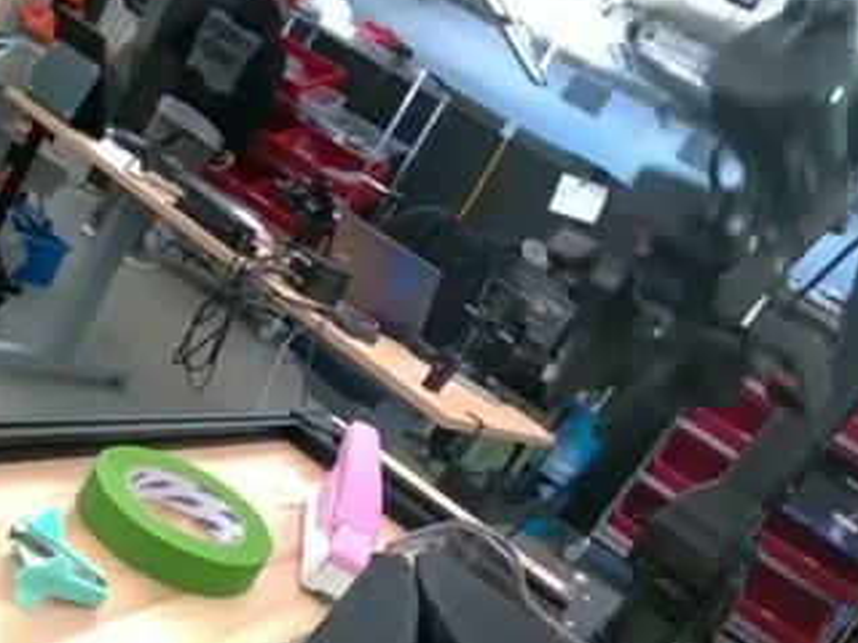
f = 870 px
range to the green tape roll:
19.4 inches
TCP lateral offset to the green tape roll:
left: 3.3 inches
the teal staple remover left-right relation to gripper:
left
fingertip advance needed to reach the teal staple remover:
10.6 inches
